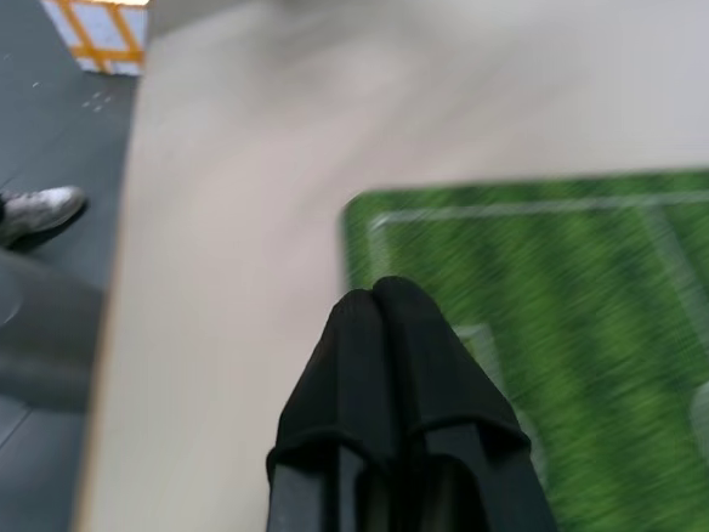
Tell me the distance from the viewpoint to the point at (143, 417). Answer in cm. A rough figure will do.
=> 13 cm
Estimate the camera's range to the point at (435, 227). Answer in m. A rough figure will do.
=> 0.15 m
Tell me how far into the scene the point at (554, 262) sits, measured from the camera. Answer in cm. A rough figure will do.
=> 14 cm
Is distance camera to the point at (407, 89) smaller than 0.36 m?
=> Yes
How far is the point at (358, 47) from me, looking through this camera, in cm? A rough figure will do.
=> 21 cm
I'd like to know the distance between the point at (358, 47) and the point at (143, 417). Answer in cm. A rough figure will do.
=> 17 cm
